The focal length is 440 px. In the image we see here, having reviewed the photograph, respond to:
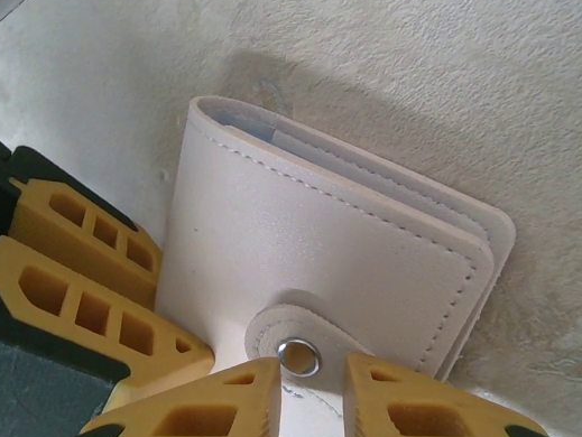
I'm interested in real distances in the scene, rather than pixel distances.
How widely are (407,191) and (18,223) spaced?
0.303ft

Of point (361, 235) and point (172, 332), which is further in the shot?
point (172, 332)

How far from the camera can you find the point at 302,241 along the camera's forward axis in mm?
91

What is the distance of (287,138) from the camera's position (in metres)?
0.104

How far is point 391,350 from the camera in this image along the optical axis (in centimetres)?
8.8

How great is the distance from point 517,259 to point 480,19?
45 mm

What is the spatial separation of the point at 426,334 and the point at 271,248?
36 millimetres

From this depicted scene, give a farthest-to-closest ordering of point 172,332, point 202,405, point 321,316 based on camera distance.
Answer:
point 172,332
point 321,316
point 202,405

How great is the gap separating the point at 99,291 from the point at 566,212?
10.0 cm

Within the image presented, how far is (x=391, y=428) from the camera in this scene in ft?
0.207

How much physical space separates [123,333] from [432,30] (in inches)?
3.75

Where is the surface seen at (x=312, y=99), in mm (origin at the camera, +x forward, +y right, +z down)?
(101, 5, -27)

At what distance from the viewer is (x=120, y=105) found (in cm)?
14.3

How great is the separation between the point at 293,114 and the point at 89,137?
0.089m

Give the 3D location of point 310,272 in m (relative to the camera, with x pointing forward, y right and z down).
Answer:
(0.092, 0.004, 0.011)

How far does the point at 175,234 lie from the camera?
4.42 inches

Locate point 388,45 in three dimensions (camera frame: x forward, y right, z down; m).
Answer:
(0.088, 0.020, -0.035)

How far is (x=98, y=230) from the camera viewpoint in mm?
129

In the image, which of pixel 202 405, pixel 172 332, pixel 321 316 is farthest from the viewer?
pixel 172 332

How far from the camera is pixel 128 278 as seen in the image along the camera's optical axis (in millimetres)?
124

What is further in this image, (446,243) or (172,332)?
(172,332)

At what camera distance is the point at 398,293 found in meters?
0.083
